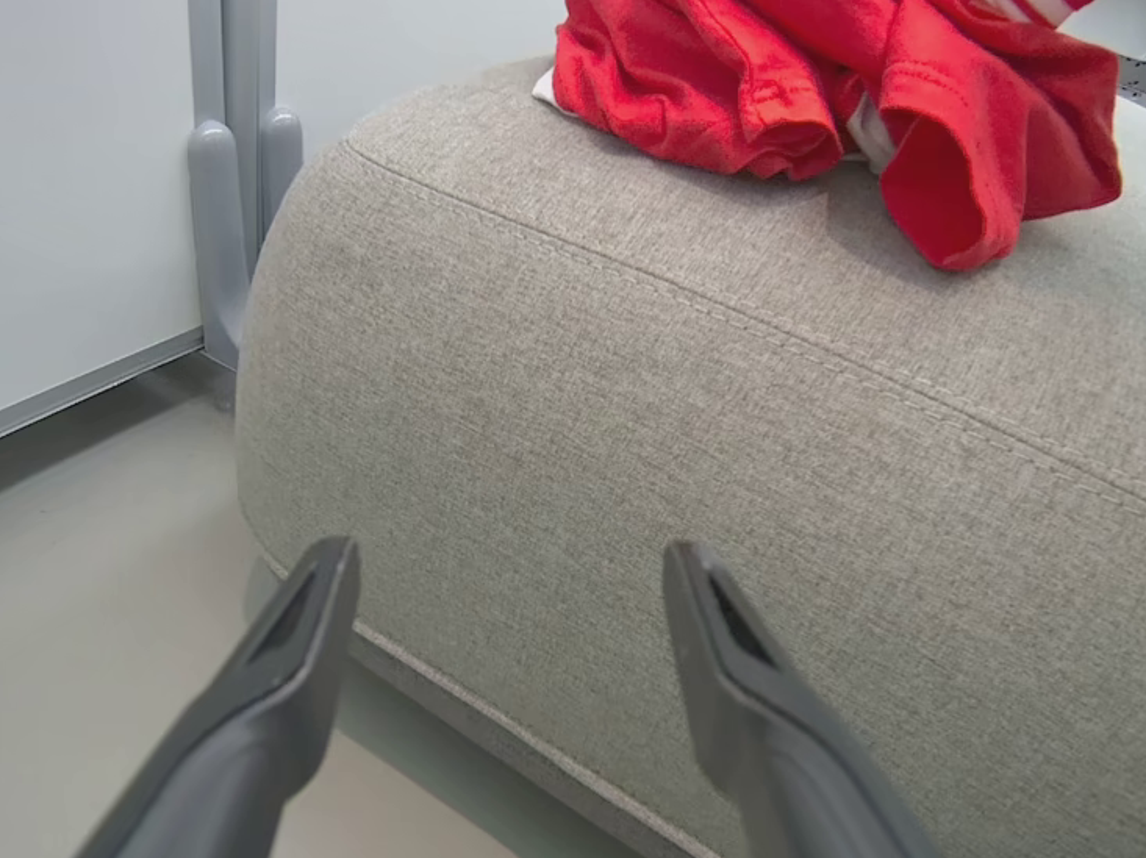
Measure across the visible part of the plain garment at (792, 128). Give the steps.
Actual size ≈ 18.1 cm
Edge pixels: (596, 128), (1113, 128)
Size in pixels = 1113 − 596 = 517 px
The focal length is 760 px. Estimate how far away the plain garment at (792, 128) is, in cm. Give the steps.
Distance = focal length × actual size ÷ size in pixels = 760 × 18.1 ÷ 517 = 26.6 cm
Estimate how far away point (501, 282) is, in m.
0.274
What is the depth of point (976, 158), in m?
0.228
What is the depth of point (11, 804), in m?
0.399
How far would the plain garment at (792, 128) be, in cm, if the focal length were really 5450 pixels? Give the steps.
Distance = focal length × actual size ÷ size in pixels = 5450 × 18.1 ÷ 517 = 190.8 cm
